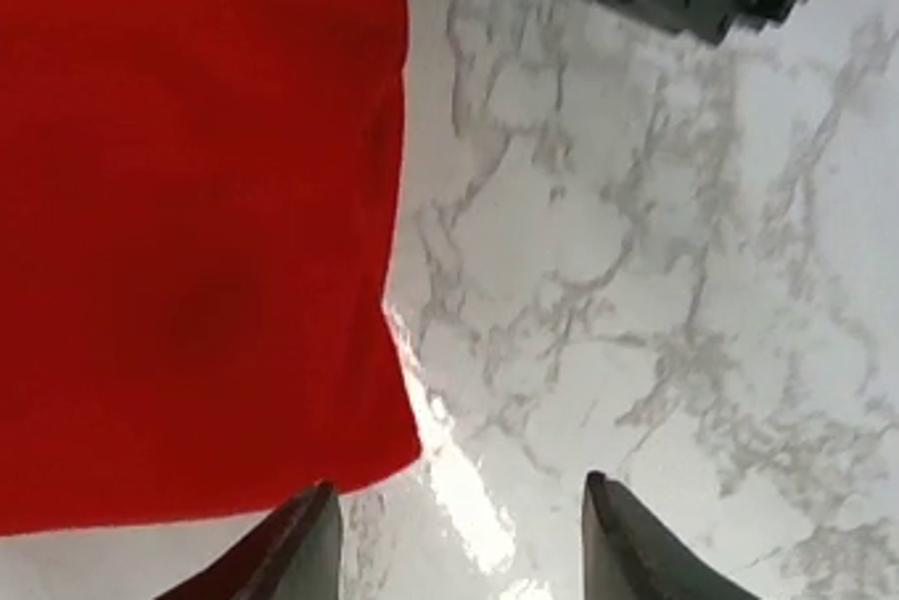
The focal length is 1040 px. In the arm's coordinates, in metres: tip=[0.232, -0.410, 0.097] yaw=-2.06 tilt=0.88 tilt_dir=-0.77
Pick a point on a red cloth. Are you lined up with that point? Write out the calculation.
Red cloth: at (3, 72)
Spot straight below the gripper: (360, 462)
Gap right in the picture ≈ -0.064 m
Gap up in the picture ≈ 0.070 m
Picture right, in the arm's axes = (cos(yaw), sin(yaw)) = (cos(-2.06), sin(-2.06)) = (-0.470, -0.883)
Picture up, in the arm's axes = (-sin(yaw), cos(yaw)) = (0.883, -0.470)
Move = gap right · picture right + gap up · picture up = -0.064 · (-0.470, -0.883) + 0.070 · (0.883, -0.470) = (0.092, 0.024) m
New position = tip + move = (0.232, -0.410) + (0.092, 0.024) = (0.324, -0.386) m
Distance to move = √(0.092² + 0.024²) = 0.095 m
Lined up (within 0.02 m)? 0.095 ≥ 0.02, so no
